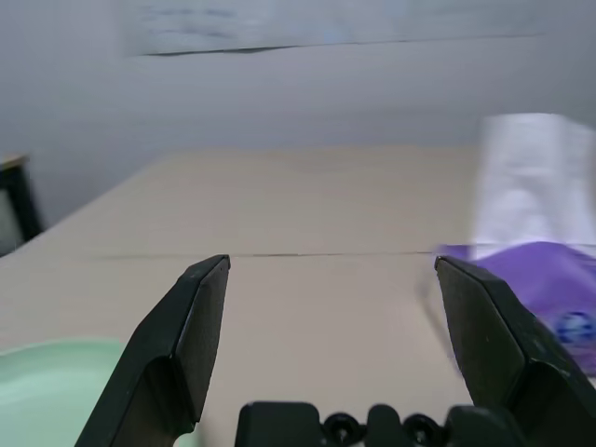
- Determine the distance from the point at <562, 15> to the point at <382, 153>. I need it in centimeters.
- 95.6 centimeters
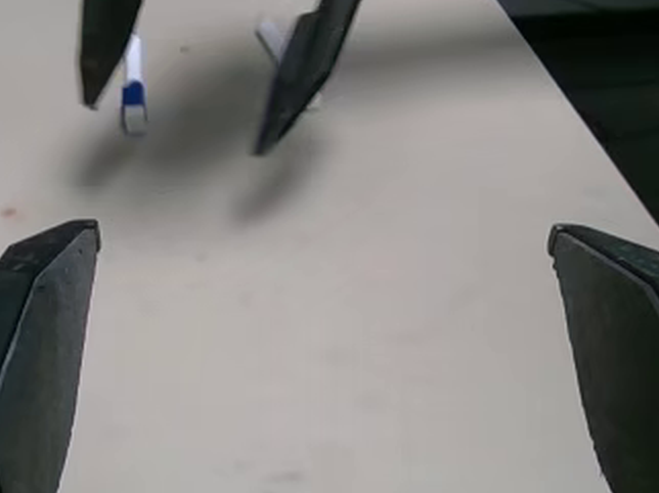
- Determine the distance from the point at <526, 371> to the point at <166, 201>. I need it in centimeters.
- 15.5 centimeters
